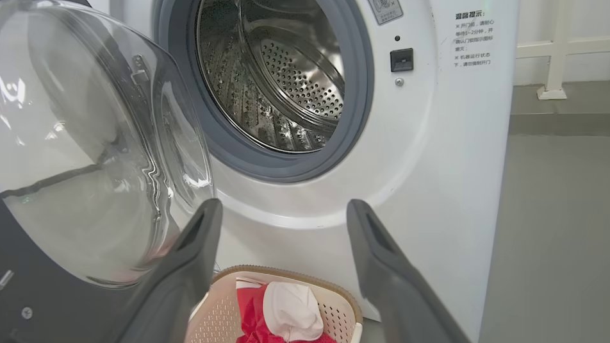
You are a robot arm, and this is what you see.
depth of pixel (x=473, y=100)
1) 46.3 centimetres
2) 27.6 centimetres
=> 2
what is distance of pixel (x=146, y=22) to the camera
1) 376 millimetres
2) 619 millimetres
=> 1
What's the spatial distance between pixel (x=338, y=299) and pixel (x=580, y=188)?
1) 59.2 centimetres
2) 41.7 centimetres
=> 1
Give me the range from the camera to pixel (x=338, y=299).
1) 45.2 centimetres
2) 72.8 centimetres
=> 1
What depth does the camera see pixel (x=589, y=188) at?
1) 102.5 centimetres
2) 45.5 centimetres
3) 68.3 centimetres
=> 3
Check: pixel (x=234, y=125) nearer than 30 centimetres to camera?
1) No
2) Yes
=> 1
